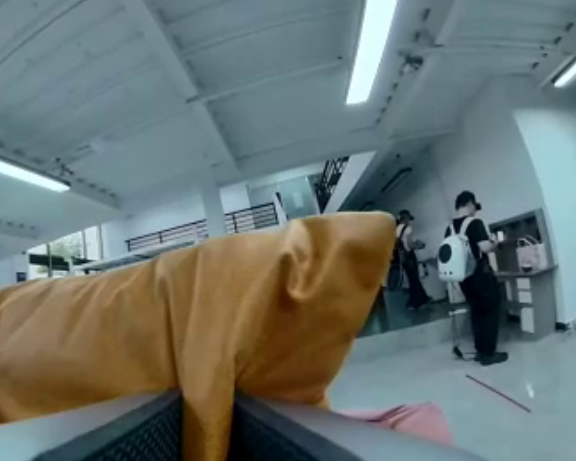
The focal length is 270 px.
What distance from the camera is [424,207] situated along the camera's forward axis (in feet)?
15.883

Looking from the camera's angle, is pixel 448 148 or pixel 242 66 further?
pixel 448 148

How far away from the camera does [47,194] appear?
2575mm

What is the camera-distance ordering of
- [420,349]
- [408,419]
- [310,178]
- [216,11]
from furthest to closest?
[310,178] > [420,349] > [216,11] > [408,419]

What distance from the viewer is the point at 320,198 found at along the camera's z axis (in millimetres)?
6262

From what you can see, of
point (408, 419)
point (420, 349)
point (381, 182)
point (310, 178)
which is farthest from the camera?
point (310, 178)

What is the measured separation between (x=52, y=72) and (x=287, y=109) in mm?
2193

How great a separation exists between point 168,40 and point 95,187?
252.9 centimetres

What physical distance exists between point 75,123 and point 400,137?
12.568ft

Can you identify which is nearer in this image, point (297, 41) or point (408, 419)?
point (408, 419)

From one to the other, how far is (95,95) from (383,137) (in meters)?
3.341

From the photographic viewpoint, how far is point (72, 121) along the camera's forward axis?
1.787 m

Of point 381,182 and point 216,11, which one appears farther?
point 381,182

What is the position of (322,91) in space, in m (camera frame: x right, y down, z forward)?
(0.394, -1.379, 2.641)

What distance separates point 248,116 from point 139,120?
3.623 feet

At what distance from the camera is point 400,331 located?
3277mm

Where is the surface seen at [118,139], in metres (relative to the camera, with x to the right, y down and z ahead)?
(-1.643, -0.963, 2.270)

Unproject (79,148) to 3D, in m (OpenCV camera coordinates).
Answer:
(-2.058, -0.903, 2.139)

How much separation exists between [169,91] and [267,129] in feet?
4.246

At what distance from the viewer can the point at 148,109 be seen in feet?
6.814

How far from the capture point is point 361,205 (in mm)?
6041

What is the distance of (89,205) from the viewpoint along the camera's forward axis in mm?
3193

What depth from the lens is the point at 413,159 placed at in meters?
4.848
